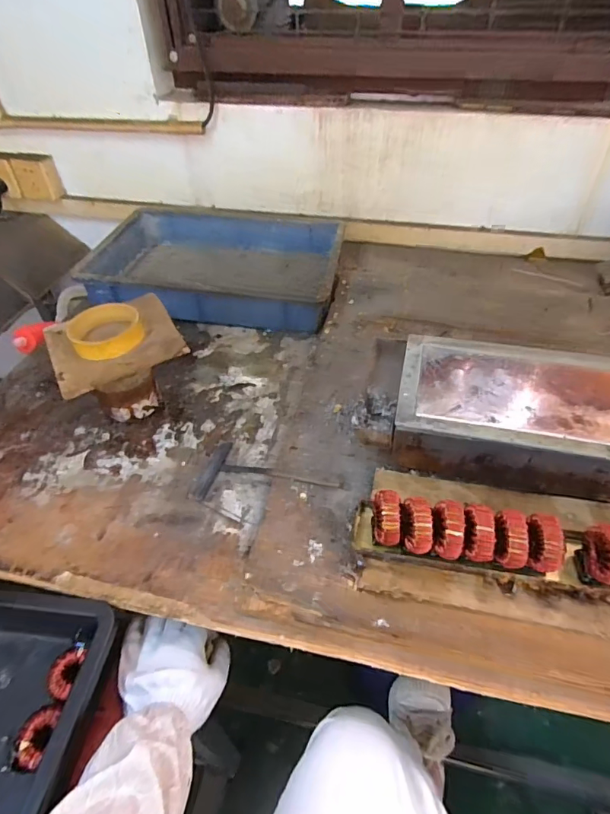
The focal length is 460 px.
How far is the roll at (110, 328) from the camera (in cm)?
58.8
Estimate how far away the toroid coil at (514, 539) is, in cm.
45.3
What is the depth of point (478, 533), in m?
0.44
